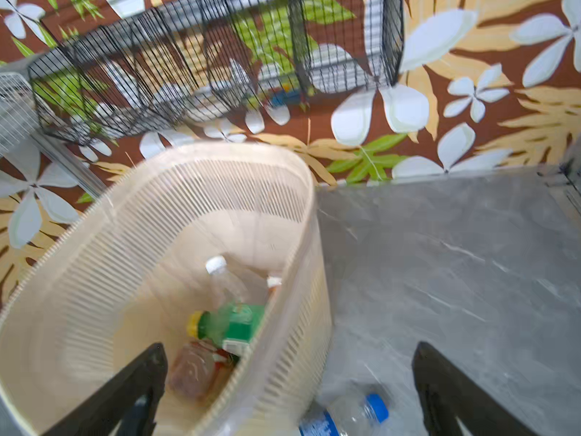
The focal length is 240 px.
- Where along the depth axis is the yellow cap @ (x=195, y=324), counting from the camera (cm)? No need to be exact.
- 34 centimeters
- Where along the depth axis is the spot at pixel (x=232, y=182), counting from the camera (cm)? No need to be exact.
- 31 centimeters
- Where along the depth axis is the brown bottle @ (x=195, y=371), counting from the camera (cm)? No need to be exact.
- 32 centimeters
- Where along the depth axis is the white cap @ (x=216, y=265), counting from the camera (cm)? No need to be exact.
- 40 centimeters
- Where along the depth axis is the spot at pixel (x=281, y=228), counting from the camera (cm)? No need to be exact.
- 34 centimeters
